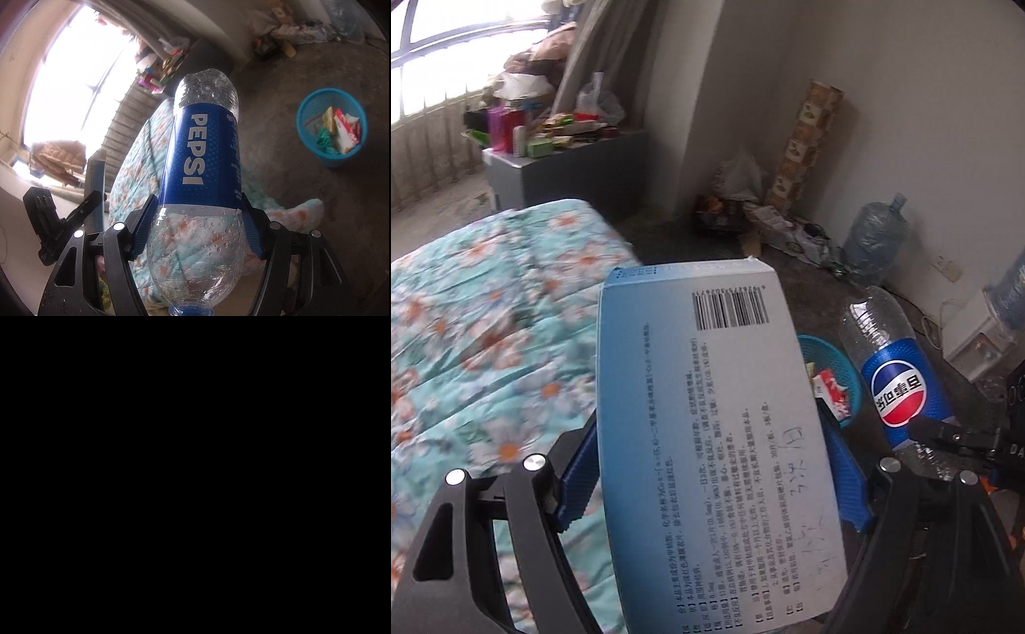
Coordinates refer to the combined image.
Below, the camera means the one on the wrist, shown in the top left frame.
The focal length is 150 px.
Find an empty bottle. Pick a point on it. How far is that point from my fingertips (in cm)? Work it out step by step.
Where the fingertips would meet: pixel (200, 201), depth ≈ 12.9 cm
Empty bottle: pixel (202, 170), depth ≈ 9.0 cm
Ahead = object depth − fingertip depth = 9.0 − 12.9 = -3.9 cm
Right of the fingertips ≈ 0.1 cm
Down from the fingertips ≈ -3.0 cm
Straight-line distance = √(ahead² + right² + down²) = √((-3.9)² + 0.1² + (-3.0)²) = 4.9 cm
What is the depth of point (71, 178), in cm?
148.9
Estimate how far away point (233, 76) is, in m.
1.06
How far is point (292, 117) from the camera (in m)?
0.61
